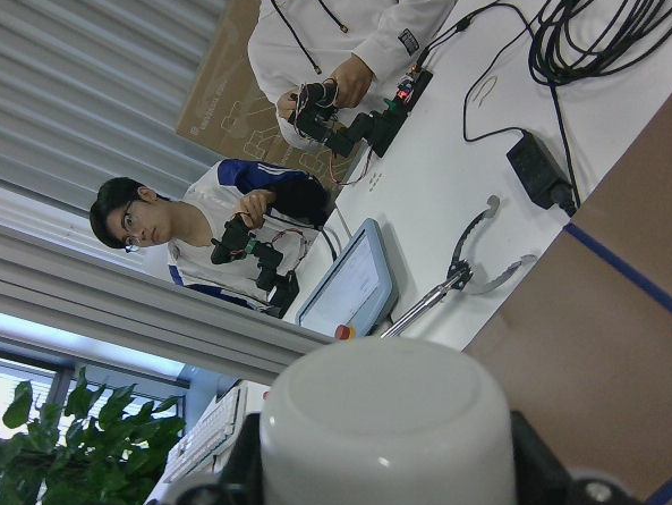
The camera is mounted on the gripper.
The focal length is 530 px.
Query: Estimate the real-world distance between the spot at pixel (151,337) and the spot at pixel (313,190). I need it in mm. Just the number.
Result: 1062
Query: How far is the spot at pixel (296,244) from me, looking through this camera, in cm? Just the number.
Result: 132.8
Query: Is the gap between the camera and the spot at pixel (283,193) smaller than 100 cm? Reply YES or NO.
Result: NO.
